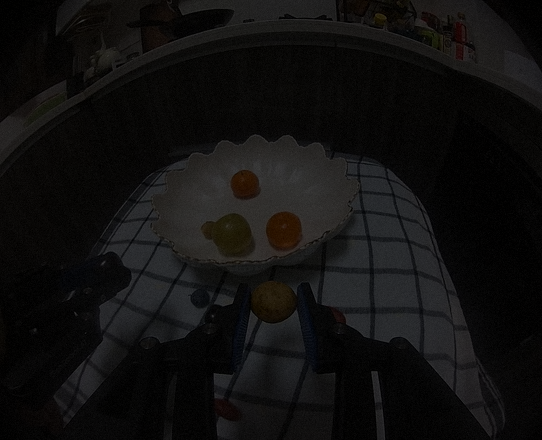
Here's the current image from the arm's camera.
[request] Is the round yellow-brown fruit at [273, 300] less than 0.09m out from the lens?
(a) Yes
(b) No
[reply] b
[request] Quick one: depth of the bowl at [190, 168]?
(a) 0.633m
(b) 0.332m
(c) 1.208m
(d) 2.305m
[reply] b
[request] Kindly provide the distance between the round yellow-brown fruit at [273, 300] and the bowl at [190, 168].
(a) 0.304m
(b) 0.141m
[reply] a
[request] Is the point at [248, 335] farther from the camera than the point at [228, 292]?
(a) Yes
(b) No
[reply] b
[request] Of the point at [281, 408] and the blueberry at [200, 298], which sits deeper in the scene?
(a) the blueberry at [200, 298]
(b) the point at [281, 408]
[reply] a
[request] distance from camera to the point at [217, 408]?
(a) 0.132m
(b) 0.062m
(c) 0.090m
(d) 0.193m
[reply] a
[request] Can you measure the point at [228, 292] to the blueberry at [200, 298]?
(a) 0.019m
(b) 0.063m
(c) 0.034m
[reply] c
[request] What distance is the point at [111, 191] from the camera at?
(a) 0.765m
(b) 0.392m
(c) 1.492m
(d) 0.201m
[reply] a
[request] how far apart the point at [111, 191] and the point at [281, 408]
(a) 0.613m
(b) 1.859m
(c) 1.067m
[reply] c
